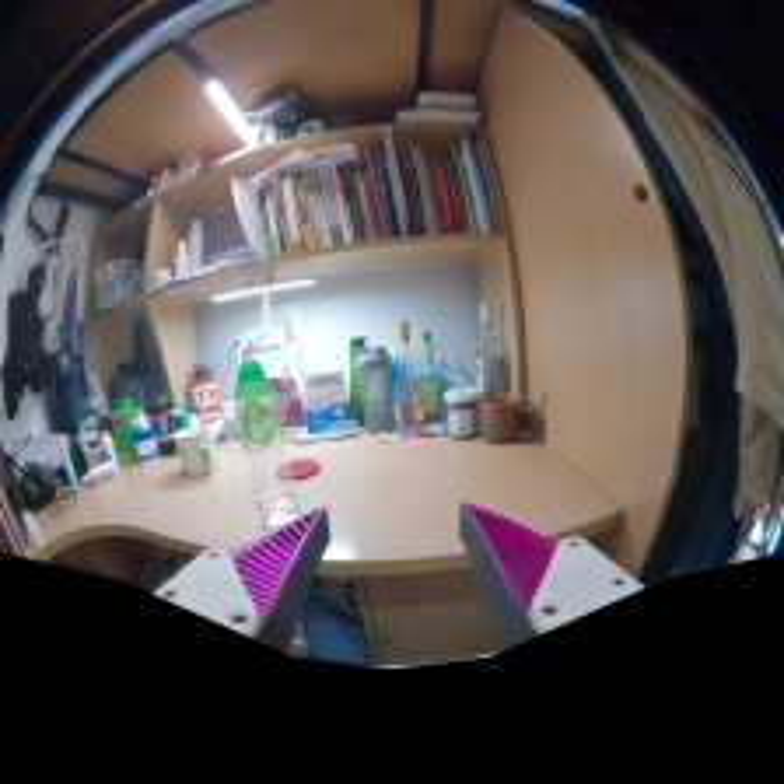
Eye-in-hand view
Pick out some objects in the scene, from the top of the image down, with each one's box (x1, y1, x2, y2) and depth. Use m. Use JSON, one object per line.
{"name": "book", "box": [462, 130, 490, 234], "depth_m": 0.598}
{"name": "white cup", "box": [154, 270, 172, 290], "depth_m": 0.611}
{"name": "glass bottle", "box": [476, 304, 508, 396], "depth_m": 0.726}
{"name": "green bottle", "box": [420, 332, 441, 420], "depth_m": 0.788}
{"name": "gray shaker bottle", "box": [354, 346, 392, 434], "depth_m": 0.743}
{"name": "clear plastic bottle", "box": [234, 354, 301, 528], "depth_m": 0.345}
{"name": "white jar", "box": [444, 388, 480, 438], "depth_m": 0.677}
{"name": "brown mug", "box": [480, 396, 539, 444], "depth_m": 0.618}
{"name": "white cup", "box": [172, 427, 217, 476], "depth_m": 0.533}
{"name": "red round coaster", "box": [276, 458, 322, 480], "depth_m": 0.582}

